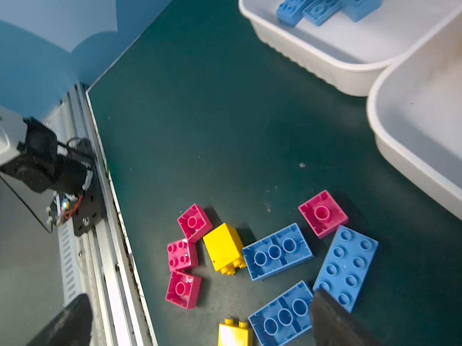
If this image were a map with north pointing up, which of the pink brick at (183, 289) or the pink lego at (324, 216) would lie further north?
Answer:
The pink lego.
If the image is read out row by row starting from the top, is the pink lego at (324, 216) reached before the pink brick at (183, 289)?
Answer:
Yes.
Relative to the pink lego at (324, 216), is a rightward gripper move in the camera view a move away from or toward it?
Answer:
Toward.
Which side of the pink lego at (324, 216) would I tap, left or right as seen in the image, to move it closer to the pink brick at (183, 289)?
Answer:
Right.
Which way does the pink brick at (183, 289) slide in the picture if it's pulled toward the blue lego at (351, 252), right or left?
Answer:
Right.
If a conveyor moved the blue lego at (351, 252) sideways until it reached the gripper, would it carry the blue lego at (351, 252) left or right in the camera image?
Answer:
Left.
